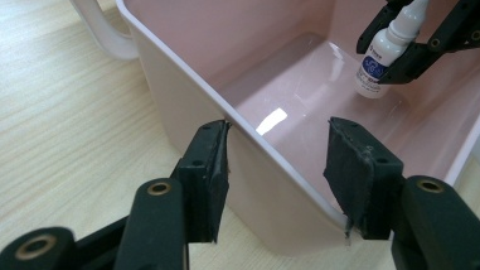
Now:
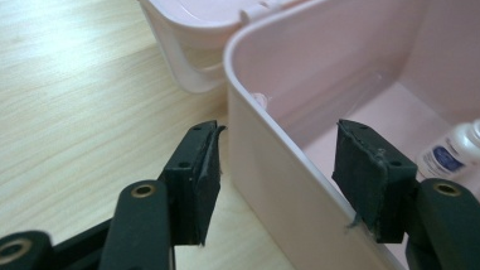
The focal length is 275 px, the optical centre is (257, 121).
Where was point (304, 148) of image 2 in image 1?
[238, 104]
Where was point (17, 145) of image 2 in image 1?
out of view
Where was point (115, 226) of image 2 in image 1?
on the gripper
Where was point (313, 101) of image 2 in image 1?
[245, 60]
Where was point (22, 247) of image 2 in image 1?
on the gripper
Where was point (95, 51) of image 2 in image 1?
[21, 27]
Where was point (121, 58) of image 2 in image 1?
[51, 34]
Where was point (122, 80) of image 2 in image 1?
[54, 54]
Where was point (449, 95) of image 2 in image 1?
hidden
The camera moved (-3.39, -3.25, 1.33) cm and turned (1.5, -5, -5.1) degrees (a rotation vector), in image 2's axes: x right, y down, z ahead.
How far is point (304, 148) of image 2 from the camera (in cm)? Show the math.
Same point in image 1: (238, 104)
Lens distortion: small
With the camera's turn undone = (238, 104) rotated by (-1.5, 5, 5.1) degrees = (263, 111)
Disparity in x = 263 − 304 = -41 px
Pixels from centre = 263 − 257 = 6 px
Depth = (focal length × move right − pixels from centre × move ahead) ÷ disparity = (275 × (-3.39) − 6 × 1.33) ÷ (-41) = (-932.25 − 7.98) ÷ (-41) = -940.23 ÷ (-41) = 22.9 cm
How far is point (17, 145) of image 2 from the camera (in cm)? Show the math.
Same point in image 1: out of view, so can't triangulate
Estimated depth ≈ 21.5 cm
